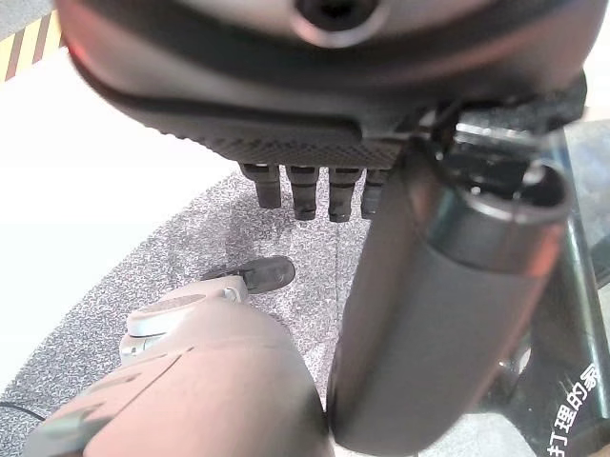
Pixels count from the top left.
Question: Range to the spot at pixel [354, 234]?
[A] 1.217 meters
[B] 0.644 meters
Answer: B

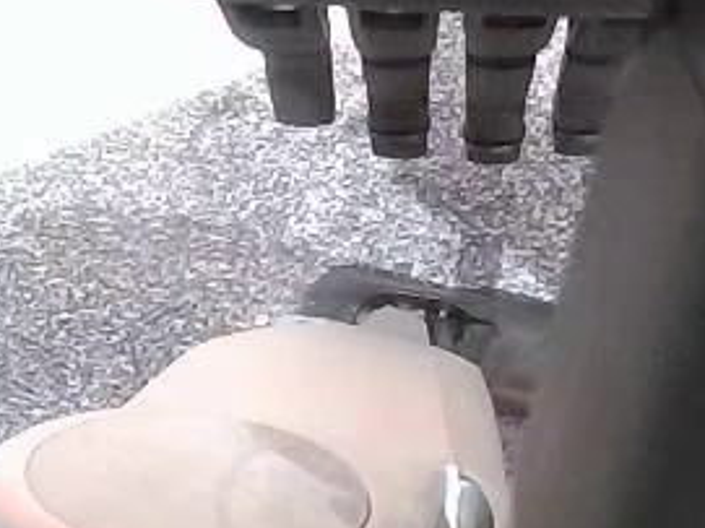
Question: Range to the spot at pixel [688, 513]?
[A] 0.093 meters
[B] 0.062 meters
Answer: B

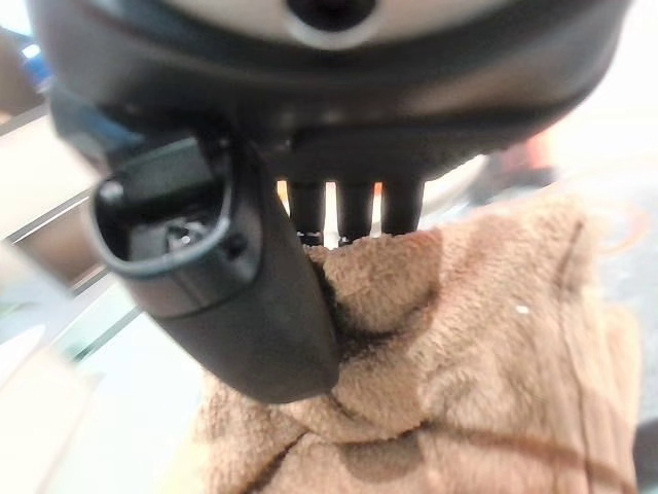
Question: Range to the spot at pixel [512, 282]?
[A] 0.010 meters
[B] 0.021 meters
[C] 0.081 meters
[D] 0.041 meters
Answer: C

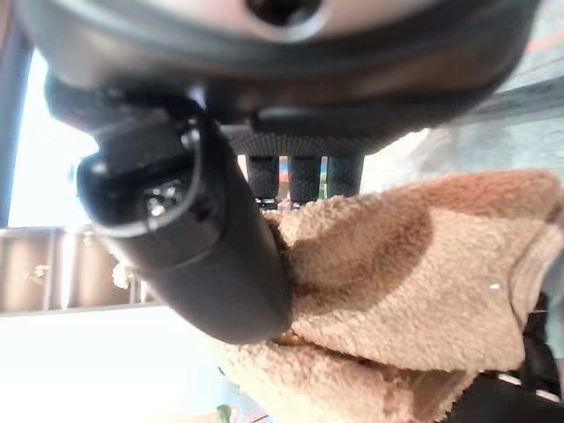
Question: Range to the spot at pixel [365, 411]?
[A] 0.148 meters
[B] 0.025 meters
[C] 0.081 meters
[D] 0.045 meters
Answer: C

